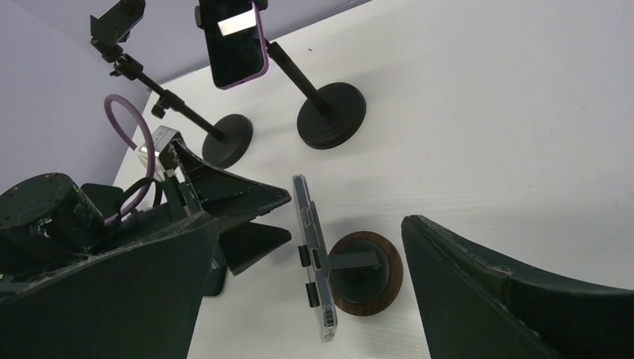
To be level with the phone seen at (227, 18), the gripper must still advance 26.4 cm.
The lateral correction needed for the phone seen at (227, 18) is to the left.
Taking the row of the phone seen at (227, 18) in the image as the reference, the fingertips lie below it.
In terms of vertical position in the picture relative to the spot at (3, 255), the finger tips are further up.
